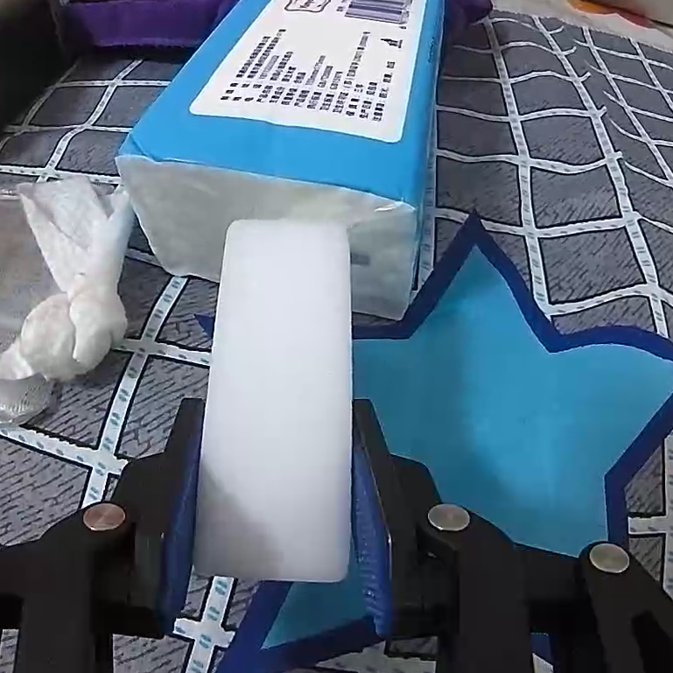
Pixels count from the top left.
Suppose a person claims the blue tissue pack is closer to the lens than the white foam block at pixel (276, 431). Is that person wrong or right?

wrong

Suppose the photo is turned upside down. Does the blue tissue pack end up nearer the bottom than the white foam block at pixel (276, 431)?

yes

Rebuilding this photo as paper cutout layers, should the white foam block at pixel (276, 431) be placed behind the blue tissue pack?

no

After flipping this image so left swaps with right, is the purple towel at pixel (170, 11) on the right or left?

right

